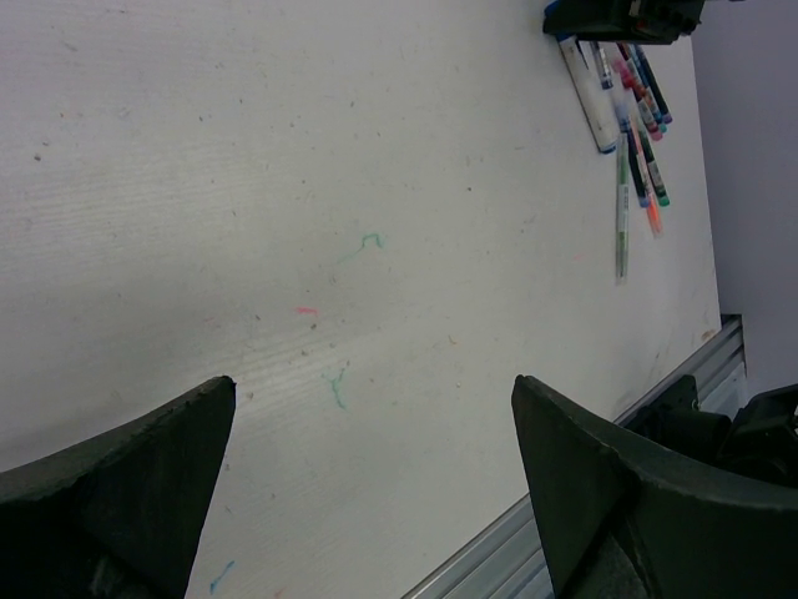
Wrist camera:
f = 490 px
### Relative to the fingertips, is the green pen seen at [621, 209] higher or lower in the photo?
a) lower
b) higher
b)

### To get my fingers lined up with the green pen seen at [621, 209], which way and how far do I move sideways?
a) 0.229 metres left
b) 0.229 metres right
b)

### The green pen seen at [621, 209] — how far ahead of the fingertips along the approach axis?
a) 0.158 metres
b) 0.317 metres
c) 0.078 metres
b)

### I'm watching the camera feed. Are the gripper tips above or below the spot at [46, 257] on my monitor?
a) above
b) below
b)

